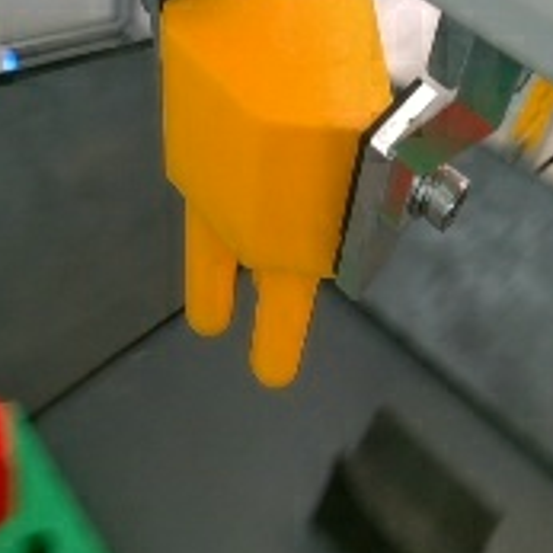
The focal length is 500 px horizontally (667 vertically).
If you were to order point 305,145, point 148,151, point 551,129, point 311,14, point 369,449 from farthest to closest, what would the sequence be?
1. point 551,129
2. point 148,151
3. point 369,449
4. point 311,14
5. point 305,145

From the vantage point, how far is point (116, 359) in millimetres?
475

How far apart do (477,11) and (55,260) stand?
0.424 metres

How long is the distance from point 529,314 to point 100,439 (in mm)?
452

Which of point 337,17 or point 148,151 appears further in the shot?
point 148,151

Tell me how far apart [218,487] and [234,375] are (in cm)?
10.0

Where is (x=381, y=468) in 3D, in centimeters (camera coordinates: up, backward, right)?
(-13.1, -46.7, 9.5)

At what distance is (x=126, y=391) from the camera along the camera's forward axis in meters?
0.456

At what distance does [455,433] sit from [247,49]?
47.8 cm

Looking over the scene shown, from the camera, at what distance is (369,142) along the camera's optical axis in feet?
0.367

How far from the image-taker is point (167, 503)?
0.402m

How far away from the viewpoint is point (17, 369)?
1.319ft

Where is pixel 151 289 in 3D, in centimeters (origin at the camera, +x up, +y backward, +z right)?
(-1.0, -50.2, -12.7)

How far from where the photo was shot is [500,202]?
1.955ft

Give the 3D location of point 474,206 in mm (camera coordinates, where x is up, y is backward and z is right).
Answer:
(62, -602, 230)

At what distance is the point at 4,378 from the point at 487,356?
48.2 cm

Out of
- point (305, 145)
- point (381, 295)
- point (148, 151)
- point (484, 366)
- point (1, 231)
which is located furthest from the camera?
point (381, 295)

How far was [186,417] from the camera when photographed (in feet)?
1.499

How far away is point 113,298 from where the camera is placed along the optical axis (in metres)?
0.471

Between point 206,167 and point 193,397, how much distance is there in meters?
0.360

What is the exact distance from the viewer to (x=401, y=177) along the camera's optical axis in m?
0.109

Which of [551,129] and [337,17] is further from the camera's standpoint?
[551,129]

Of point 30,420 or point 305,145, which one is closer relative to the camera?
point 305,145
